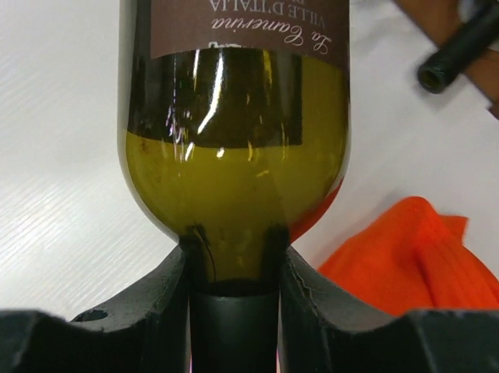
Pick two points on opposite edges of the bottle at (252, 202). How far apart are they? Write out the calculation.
Real size ≈ 5.6 cm
Endpoints: (138, 202), (329, 202)
Size in the image = 329 - 138 = 191 px
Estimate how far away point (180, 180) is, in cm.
9.5
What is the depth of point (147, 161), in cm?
9.9
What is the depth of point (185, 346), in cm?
10.9
